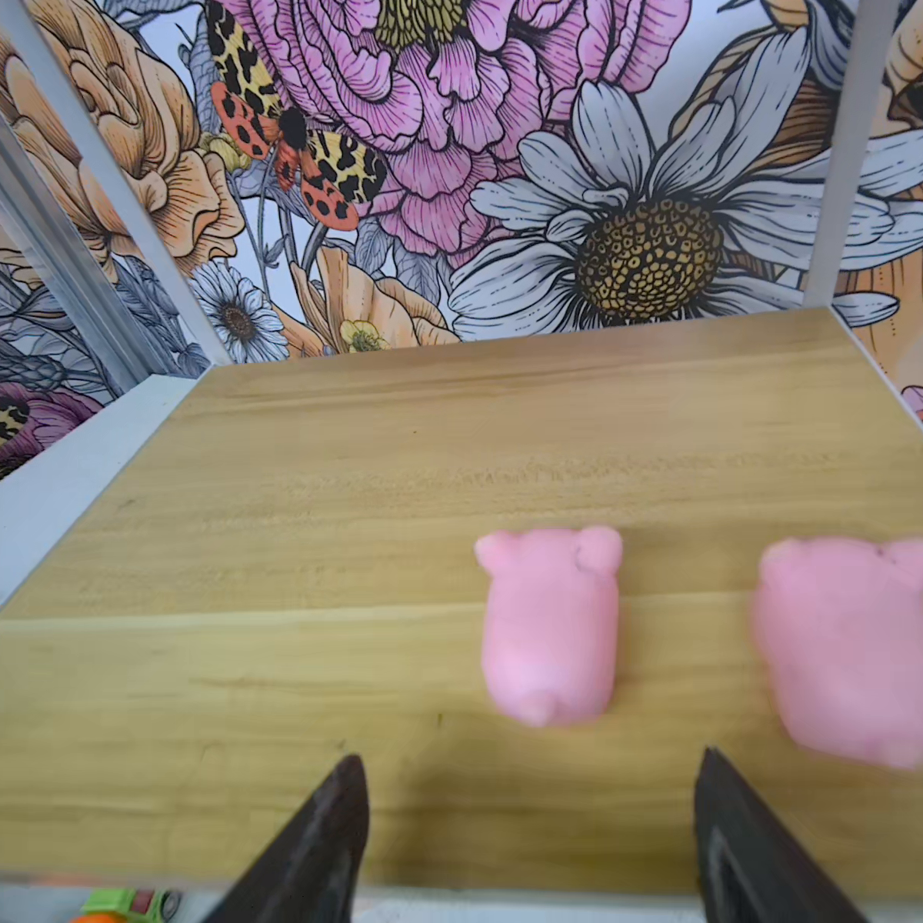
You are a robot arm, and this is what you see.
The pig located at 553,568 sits 3.8 centimeters from the gripper's fingertips.
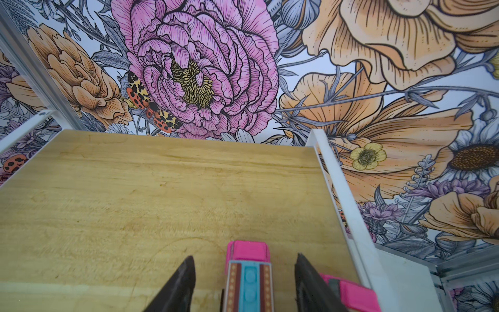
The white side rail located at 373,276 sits 7.7 centimeters from the gripper's fingertips.
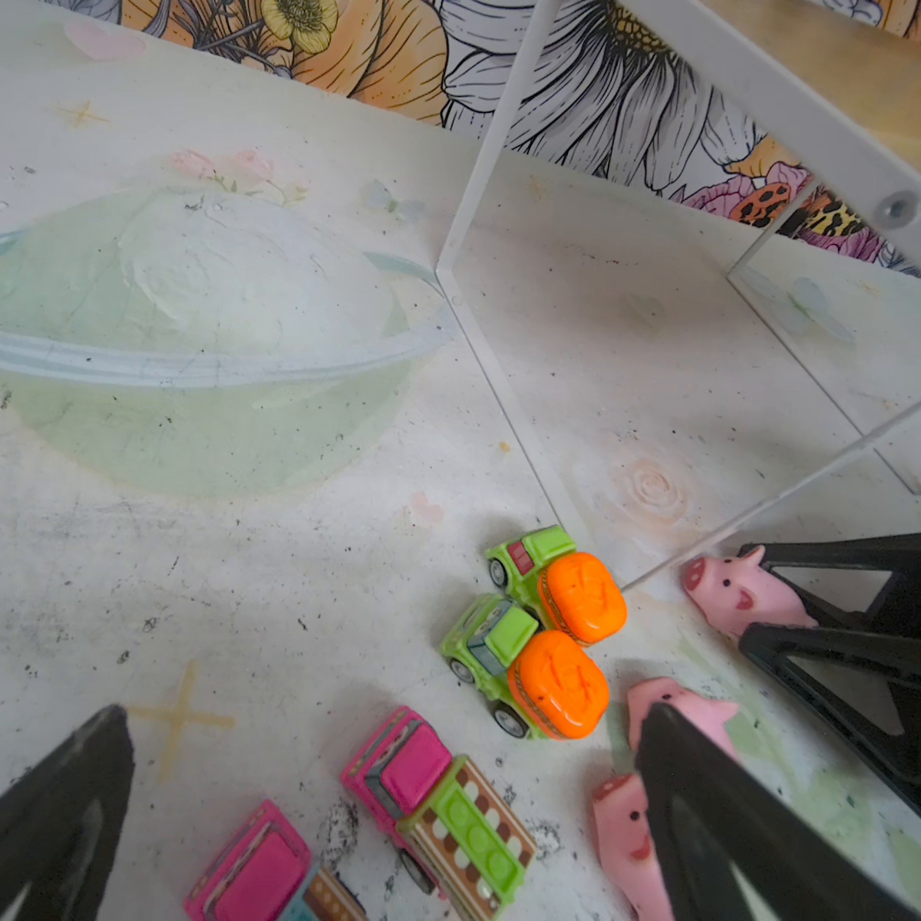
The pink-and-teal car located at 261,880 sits 6.4 centimeters from the gripper's fingertips.
